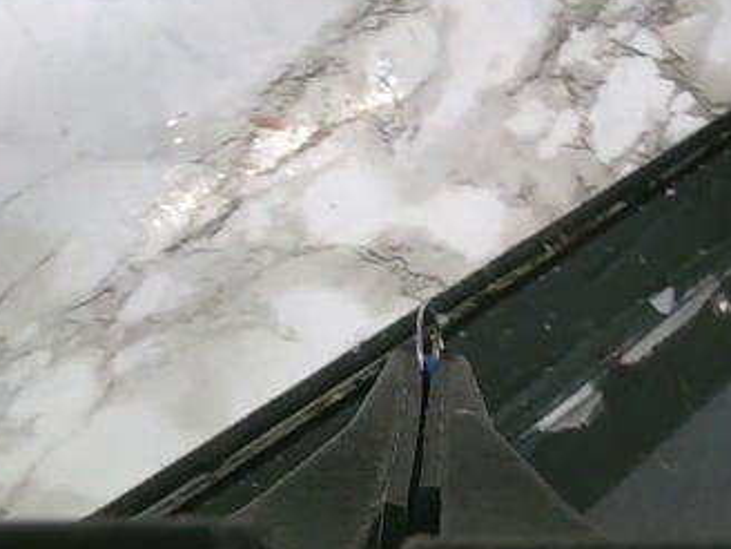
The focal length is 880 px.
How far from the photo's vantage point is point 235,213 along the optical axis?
0.301 m

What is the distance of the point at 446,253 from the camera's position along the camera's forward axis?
350 millimetres

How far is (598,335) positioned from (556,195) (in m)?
0.075

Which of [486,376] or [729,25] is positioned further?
[729,25]

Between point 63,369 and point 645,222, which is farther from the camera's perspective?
point 645,222

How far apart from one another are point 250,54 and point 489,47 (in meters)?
0.101

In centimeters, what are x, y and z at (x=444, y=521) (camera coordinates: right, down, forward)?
(0.7, 2.2, 7.9)

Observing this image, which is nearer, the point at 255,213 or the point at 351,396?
the point at 255,213

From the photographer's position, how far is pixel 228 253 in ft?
0.994

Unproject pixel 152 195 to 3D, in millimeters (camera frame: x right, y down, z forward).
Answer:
(-67, -25, 286)

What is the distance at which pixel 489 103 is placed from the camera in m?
0.348

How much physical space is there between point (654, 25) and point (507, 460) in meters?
0.343

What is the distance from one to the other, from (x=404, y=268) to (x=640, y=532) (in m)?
0.214

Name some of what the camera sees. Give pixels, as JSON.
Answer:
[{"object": "thin wire keyring", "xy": [424, 338]}]

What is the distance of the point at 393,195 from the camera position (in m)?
0.332

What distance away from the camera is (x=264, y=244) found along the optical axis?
309 mm

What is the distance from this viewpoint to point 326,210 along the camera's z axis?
0.319 metres

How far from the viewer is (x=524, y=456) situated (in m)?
0.389
